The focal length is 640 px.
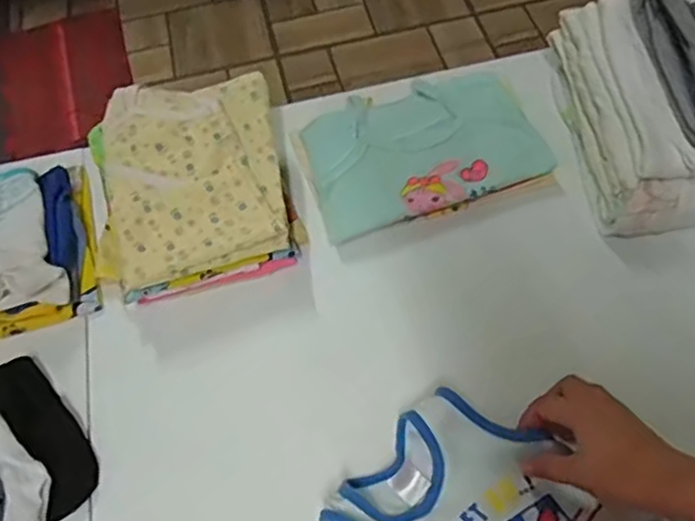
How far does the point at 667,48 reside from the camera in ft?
1.937

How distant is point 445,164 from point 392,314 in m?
0.167

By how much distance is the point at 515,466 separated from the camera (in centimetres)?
52.7

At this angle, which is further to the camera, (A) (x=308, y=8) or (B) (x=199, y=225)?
(A) (x=308, y=8)

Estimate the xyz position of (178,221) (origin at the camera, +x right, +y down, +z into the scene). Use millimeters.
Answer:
(-159, -37, 599)

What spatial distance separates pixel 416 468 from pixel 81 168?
49.7cm

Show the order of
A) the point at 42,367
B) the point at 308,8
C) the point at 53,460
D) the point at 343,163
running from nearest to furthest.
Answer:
the point at 53,460
the point at 42,367
the point at 343,163
the point at 308,8

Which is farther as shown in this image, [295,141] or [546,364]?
[295,141]

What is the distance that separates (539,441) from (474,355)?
14.8cm

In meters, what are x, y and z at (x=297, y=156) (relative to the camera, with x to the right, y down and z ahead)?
(-0.056, -0.116, 0.715)

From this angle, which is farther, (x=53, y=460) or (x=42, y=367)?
(x=42, y=367)

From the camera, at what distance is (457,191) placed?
65.4 centimetres

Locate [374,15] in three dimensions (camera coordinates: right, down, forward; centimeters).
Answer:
(8.3, -74.3, 193.4)

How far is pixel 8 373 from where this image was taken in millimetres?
590

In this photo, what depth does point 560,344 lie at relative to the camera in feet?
2.128

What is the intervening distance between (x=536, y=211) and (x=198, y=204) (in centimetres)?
34.2

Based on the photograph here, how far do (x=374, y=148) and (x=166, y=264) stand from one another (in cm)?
25.3

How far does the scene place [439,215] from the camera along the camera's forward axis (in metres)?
0.666

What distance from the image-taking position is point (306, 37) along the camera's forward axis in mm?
1923

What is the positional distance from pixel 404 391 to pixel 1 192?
1.507 feet

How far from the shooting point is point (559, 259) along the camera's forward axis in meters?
0.657

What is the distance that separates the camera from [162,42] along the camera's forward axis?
194.9 cm

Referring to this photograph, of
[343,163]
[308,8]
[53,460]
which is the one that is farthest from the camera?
[308,8]
